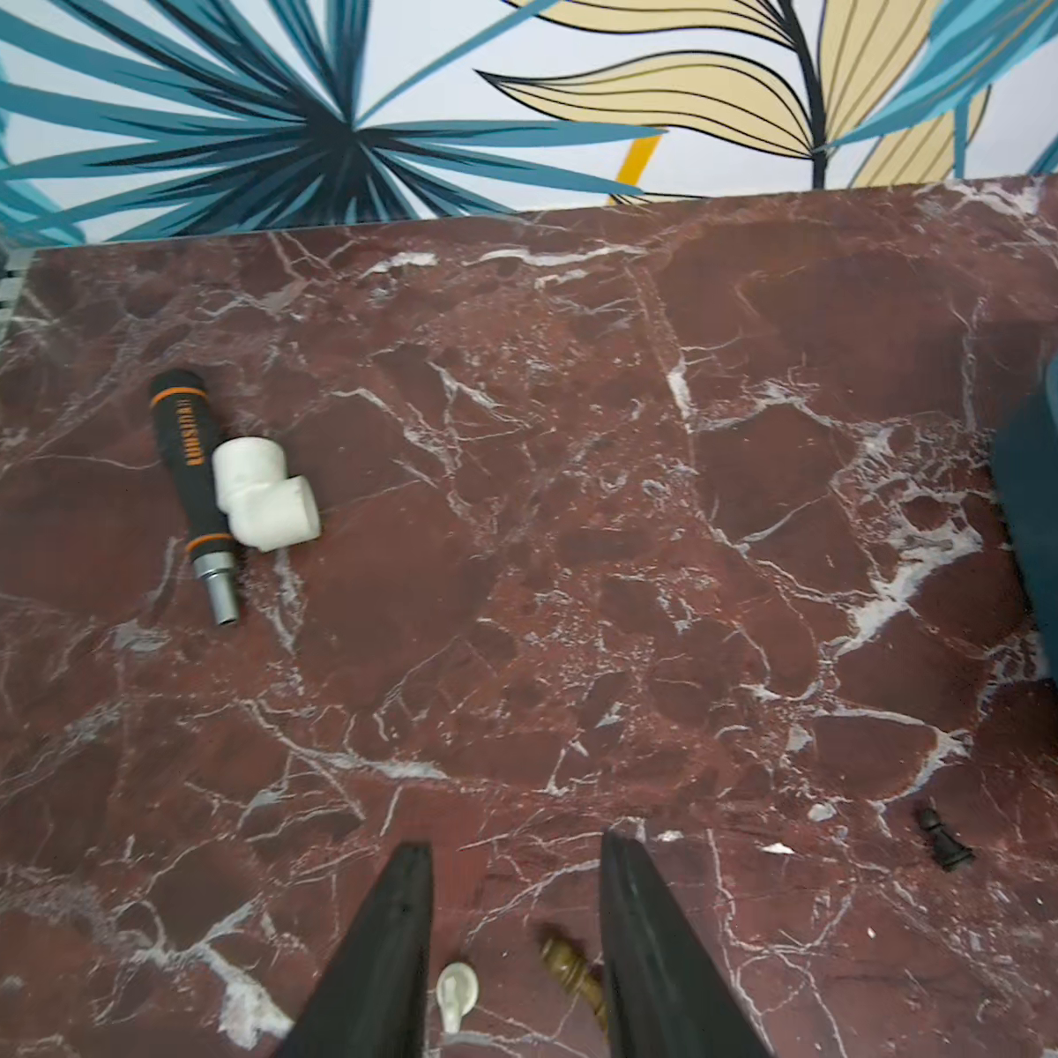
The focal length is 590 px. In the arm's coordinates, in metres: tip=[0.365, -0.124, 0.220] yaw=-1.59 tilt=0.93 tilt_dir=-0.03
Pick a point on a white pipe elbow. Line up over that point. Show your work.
White pipe elbow: pixel (266, 496)
Going straight down, the gripper lands at: (510, 845)
Error right in the image: about -0.132 m
Error up in the image: about 0.159 m
Image right, in the arm's axes = (cos(yaw), sin(yaw)) = (cos(-1.59), sin(-1.59)) = (-0.019, -1.000)
Image up, in the arm's axes = (-sin(yaw), cos(yaw)) = (1.000, -0.019)
Move = error right * image right + error up * image up = -0.132 * (-0.019, -1.000) + 0.159 * (1.000, -0.019) = (0.162, 0.129) m
Target = tip + move = (0.365, -0.124) + (0.162, 0.129) = (0.527, 0.005) m
Length of the move = sqrt(0.162^2 + 0.129^2) = 0.207 m
Lined up before the move (within 0.02 m)? 0.207 >= 0.02, so no
